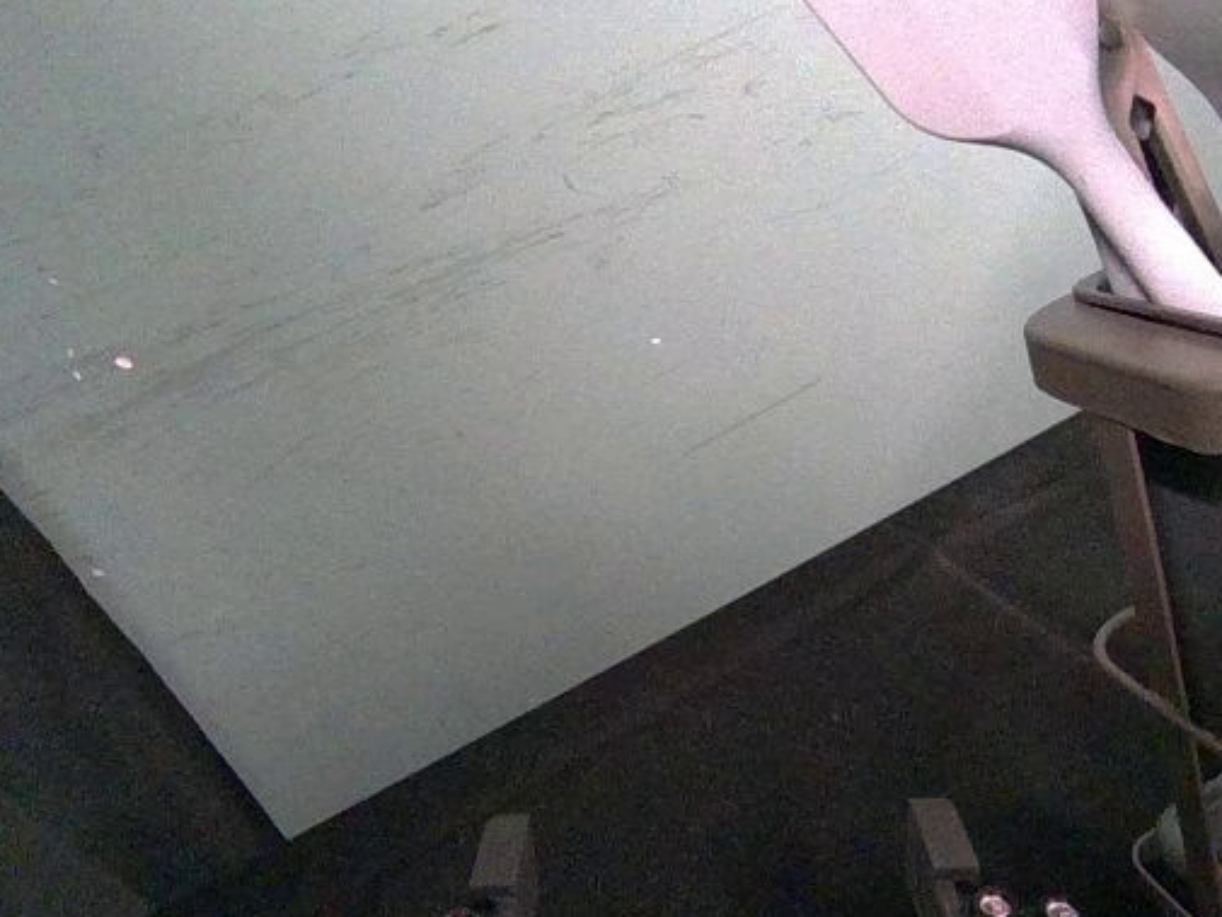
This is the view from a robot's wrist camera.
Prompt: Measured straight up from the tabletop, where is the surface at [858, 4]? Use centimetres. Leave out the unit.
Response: 25.9

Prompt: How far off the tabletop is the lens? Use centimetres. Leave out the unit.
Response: 28.8

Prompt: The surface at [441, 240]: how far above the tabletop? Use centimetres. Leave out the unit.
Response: 13.1

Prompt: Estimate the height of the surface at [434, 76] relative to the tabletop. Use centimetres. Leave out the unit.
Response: 22.3

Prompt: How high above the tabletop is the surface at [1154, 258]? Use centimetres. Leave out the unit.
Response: 19.8

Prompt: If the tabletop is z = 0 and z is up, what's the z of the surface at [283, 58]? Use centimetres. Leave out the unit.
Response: 26.4

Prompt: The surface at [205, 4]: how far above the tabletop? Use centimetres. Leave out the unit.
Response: 30.5

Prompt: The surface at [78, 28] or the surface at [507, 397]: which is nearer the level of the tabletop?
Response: surface at [507, 397]

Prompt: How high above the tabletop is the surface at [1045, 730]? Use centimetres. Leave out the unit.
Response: 0.0

